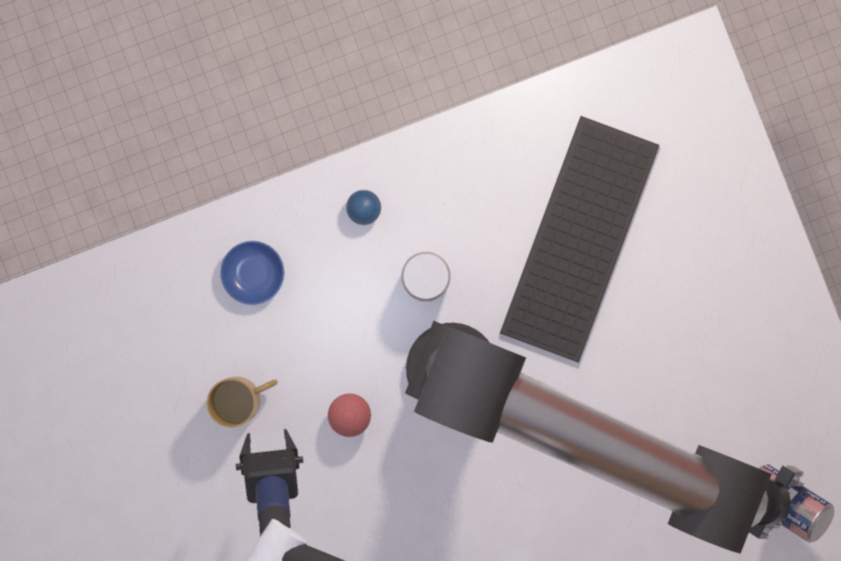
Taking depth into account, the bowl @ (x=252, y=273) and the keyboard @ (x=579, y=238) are 51 cm apart.
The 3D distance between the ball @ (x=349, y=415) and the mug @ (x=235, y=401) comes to 19 cm.
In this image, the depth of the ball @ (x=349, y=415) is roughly 283 cm.
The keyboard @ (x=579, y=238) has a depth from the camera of 289 cm.
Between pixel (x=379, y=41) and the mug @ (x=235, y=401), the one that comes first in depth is the mug @ (x=235, y=401).
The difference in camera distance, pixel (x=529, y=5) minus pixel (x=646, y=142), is 96 cm.
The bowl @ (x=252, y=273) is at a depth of 290 cm.
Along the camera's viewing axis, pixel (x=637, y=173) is 289 cm out.
